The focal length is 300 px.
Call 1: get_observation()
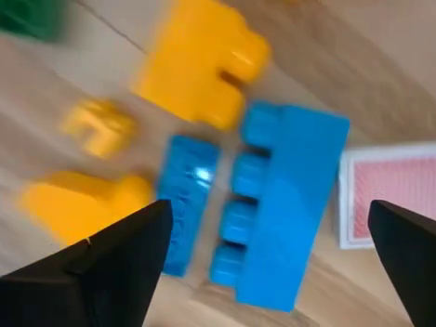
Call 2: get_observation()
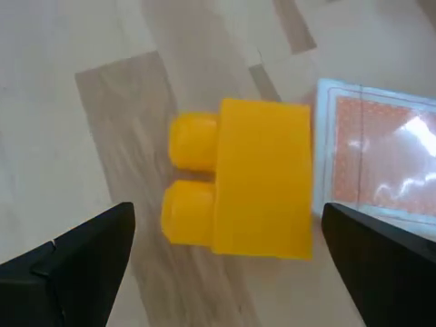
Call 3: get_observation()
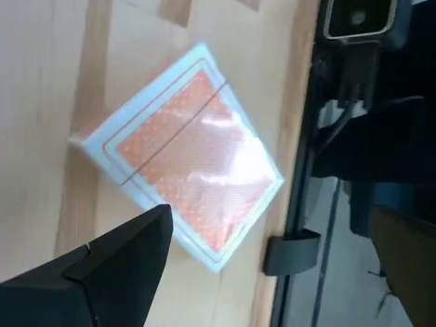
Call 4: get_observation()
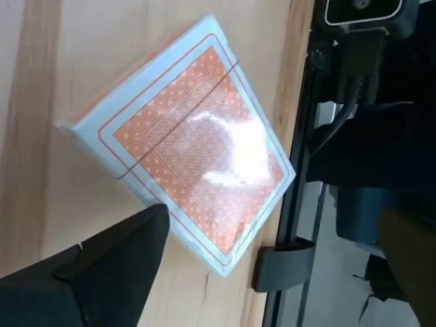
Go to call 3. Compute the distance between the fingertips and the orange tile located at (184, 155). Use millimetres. Approximately 53 millimeters.
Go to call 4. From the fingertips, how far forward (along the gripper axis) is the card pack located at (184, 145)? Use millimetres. Approximately 20 millimeters.
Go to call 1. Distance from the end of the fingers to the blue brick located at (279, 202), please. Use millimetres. Approximately 72 millimeters.
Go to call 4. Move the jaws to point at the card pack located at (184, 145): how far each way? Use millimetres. 35 millimeters left, 21 millimeters up.
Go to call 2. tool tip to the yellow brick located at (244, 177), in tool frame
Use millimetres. 5 millimeters right, 10 millimeters up, 14 millimeters forward.
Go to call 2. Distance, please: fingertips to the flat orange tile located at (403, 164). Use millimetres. Approximately 97 millimeters.
